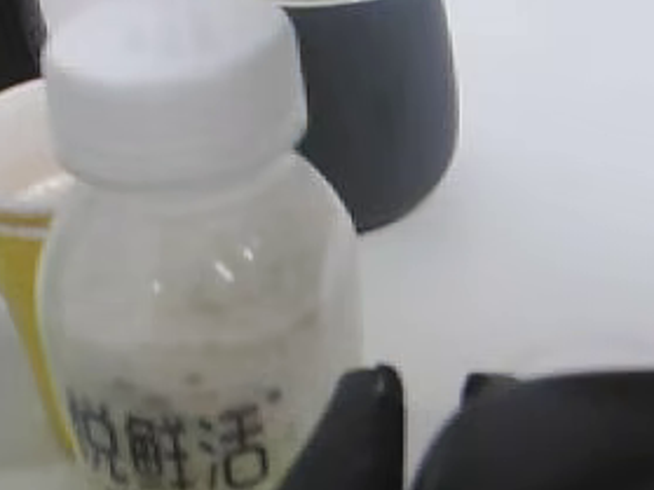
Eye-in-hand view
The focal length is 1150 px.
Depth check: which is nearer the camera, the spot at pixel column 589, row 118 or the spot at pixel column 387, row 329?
The spot at pixel column 387, row 329 is closer to the camera.

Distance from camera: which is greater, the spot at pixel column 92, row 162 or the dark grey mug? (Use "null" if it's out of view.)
That would be the dark grey mug.

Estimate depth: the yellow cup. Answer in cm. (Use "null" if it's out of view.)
26.5cm or so.

